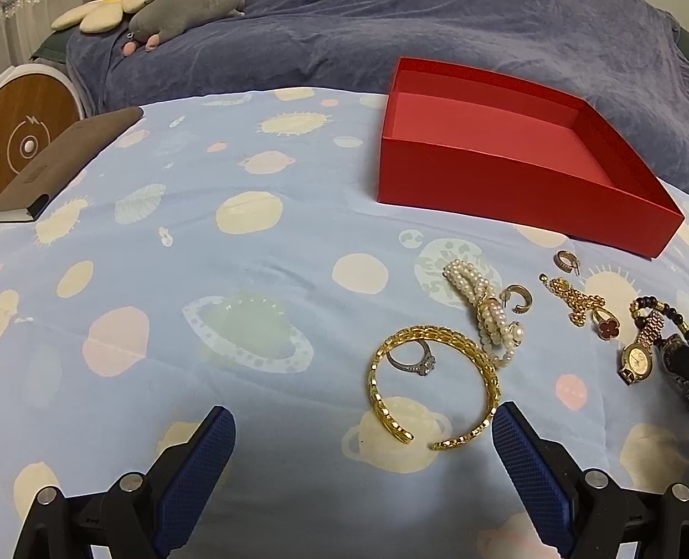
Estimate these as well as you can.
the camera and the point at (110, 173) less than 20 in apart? Yes.
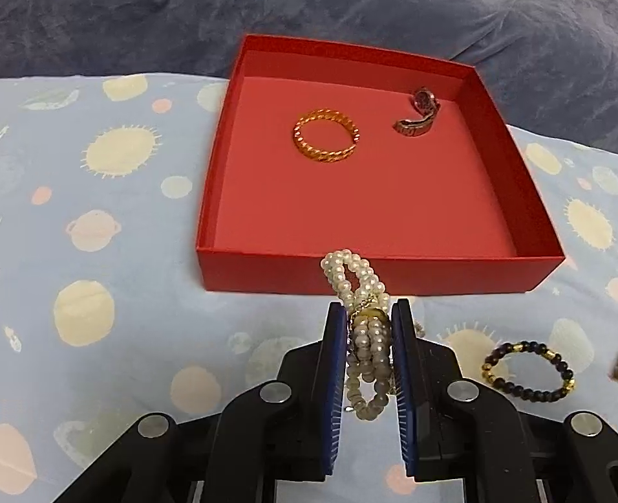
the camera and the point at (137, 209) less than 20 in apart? Yes.
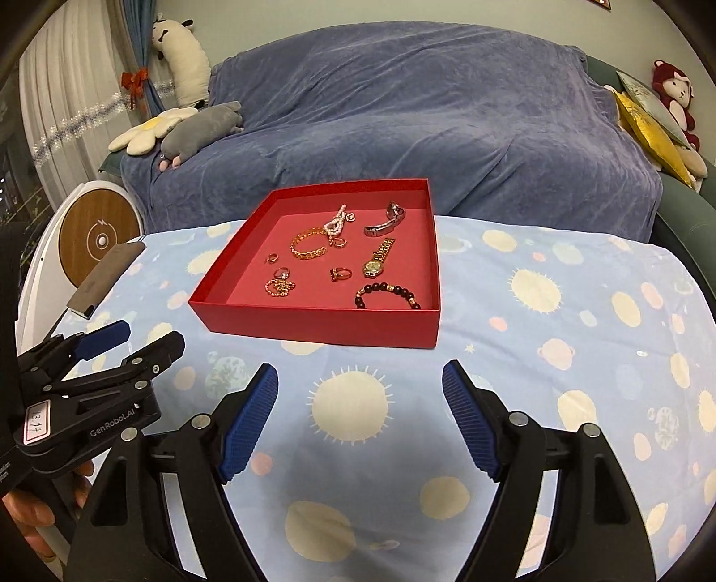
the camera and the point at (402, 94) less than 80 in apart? Yes.
